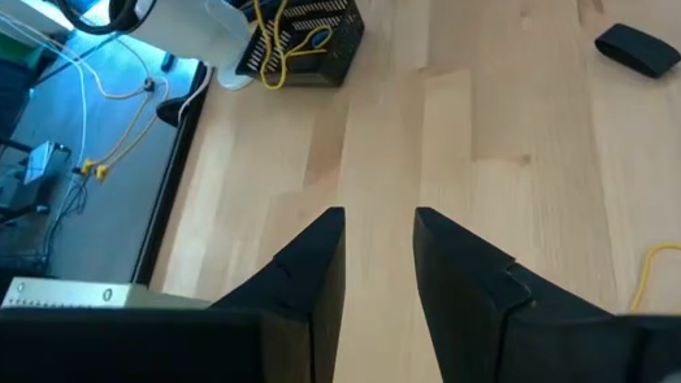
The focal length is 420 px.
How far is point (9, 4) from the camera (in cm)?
401.1
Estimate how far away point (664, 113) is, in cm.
29.1
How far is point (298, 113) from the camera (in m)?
0.52
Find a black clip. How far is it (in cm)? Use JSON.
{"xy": [638, 49], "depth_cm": 30.1}
